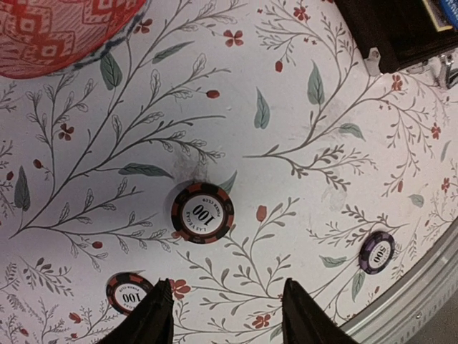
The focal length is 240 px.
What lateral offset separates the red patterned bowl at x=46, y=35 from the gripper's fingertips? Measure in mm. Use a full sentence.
To line the gripper up with the red patterned bowl at x=46, y=35, it needs to move 120 millimeters left.

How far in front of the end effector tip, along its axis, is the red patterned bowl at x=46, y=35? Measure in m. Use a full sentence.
Moving straight along its axis, the tool tip reaches the level of the red patterned bowl at x=46, y=35 after 0.078 meters.

